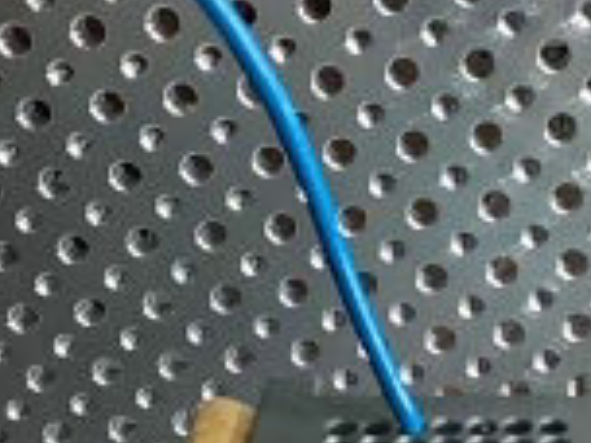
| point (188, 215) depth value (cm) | 33.2 |
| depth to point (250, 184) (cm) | 32.6 |
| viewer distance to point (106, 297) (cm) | 34.5 |
